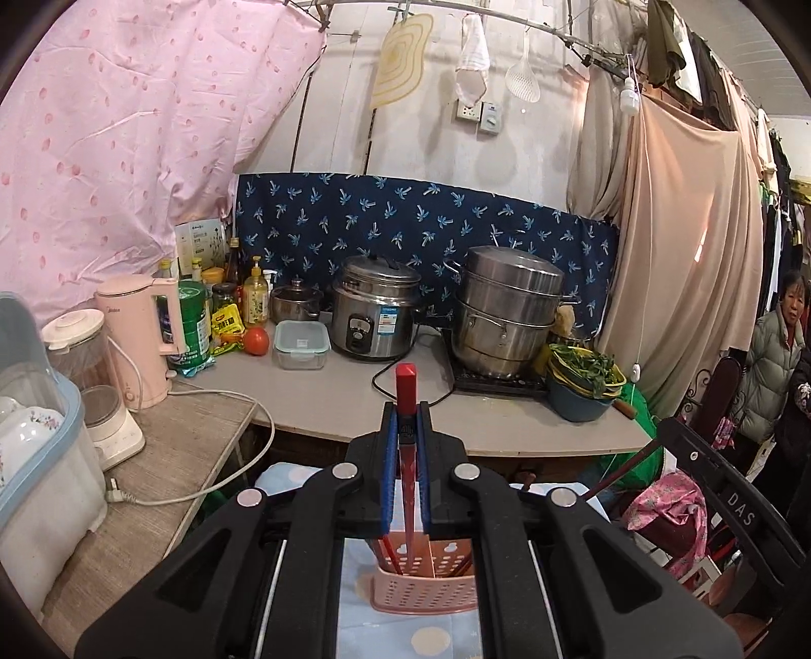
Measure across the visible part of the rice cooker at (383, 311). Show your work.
True size ≈ 22.3 cm
Opposite edges: (334, 303), (413, 316)
Apparent size = √((413 - 334)² + (316 - 303)²) = 80 px
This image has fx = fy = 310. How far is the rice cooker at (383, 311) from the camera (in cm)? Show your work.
Depth = focal length · true size / apparent size = 310 · 22.3 / 80 = 86.4 cm
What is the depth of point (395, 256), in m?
1.050
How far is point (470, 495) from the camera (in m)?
0.071
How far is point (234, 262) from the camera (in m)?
0.889
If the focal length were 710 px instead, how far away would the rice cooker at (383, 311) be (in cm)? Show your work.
Depth = focal length · true size / apparent size = 710 · 22.3 / 80 = 197.9 cm
